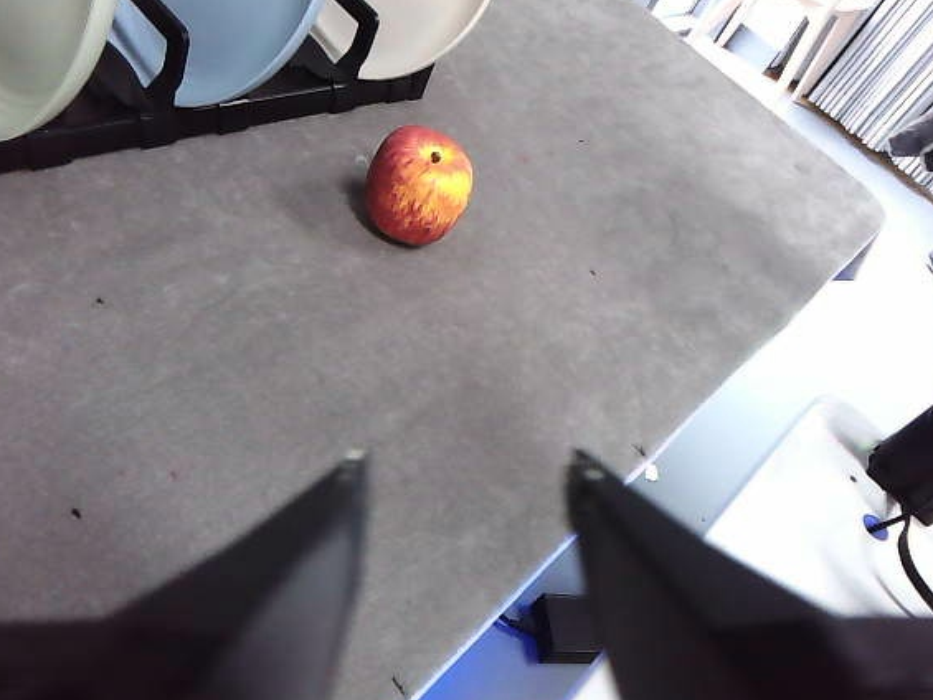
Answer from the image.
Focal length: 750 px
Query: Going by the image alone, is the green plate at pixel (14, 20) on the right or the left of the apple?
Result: Left
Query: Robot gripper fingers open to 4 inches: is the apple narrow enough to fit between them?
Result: Yes
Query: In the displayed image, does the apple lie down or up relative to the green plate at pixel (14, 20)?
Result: Down
